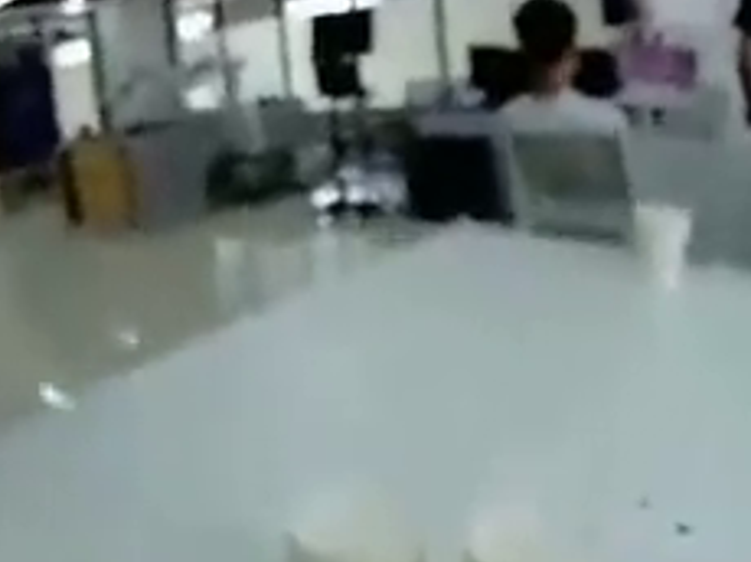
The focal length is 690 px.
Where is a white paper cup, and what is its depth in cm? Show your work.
Location: (354, 550)
Edge pixels: (288, 548), (419, 548)
Size in the image = 419 − 288 = 131 px
Physical size ≈ 5.3 cm
Distance from the camera = focal length × physical size ÷ size in the image = 690 × 5.3 ÷ 131 = 27.9 cm
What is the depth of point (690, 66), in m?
2.26
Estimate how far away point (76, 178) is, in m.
4.96
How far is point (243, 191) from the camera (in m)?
5.18
